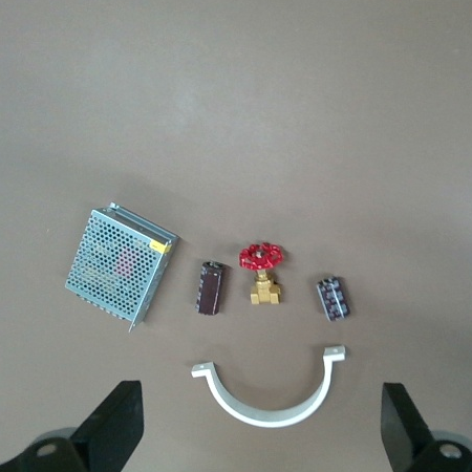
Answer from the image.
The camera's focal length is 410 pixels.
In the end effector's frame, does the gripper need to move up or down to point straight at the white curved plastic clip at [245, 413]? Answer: Down.
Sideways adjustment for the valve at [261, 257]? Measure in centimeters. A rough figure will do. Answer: Left 2 cm.
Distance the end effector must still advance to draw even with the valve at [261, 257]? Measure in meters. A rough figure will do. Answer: ~0.31 m.
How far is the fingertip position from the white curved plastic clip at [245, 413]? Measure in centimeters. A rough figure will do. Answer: ~41 cm.
